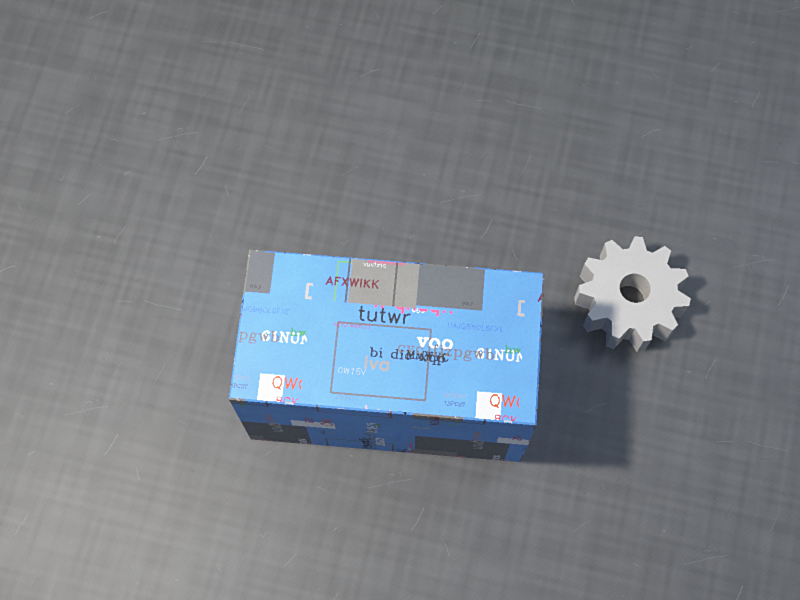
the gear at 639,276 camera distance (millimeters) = 605
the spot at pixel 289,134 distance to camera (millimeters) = 648
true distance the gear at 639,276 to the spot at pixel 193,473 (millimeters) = 234
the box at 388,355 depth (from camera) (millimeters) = 528
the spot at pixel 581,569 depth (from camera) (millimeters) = 576
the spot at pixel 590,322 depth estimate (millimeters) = 600
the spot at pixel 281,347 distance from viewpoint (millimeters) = 529
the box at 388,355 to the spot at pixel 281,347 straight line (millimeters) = 46
